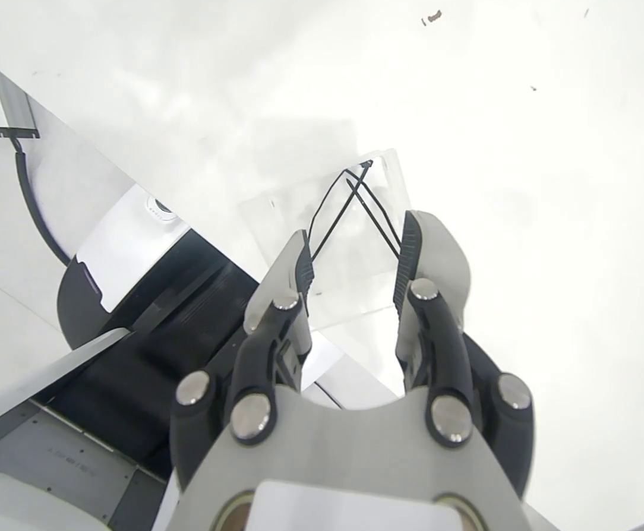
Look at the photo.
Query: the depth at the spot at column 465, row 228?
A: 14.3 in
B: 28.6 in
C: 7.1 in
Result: C
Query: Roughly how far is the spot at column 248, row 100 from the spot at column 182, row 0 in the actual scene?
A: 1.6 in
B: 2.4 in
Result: B
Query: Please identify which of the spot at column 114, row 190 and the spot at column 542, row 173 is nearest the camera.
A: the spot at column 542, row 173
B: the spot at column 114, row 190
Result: A
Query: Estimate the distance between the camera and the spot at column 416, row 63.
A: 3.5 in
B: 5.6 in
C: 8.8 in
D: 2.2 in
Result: B
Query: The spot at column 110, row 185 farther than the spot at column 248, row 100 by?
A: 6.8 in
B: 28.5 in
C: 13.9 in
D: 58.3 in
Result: B
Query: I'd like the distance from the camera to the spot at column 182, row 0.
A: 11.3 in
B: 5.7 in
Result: B
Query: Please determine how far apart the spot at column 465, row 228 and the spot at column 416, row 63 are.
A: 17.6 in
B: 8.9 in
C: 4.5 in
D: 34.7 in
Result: C
